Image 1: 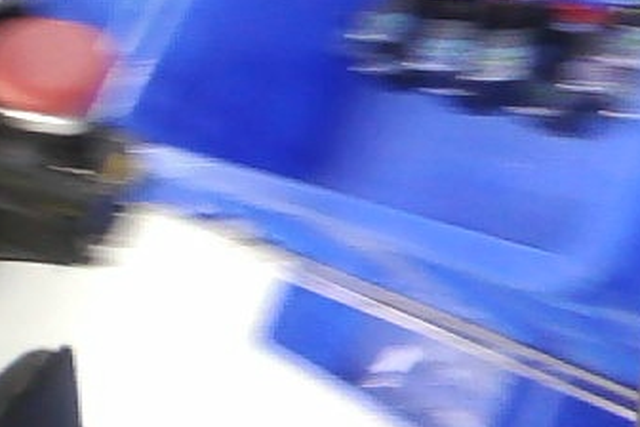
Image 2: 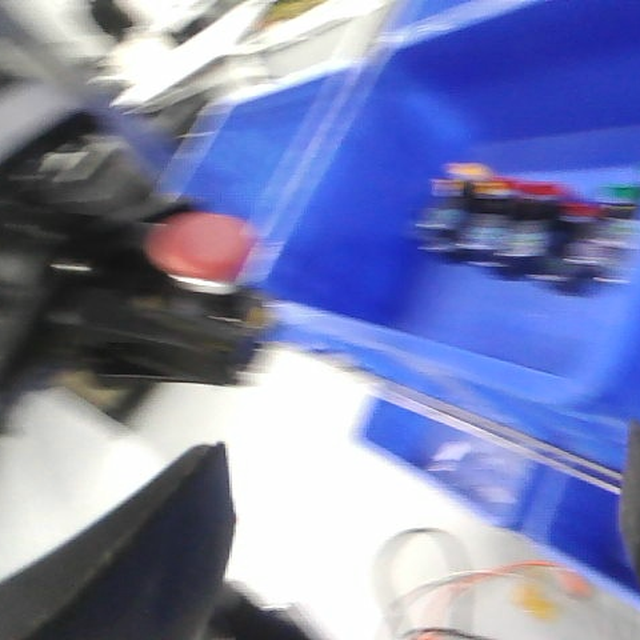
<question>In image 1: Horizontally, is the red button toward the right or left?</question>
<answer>Left.</answer>
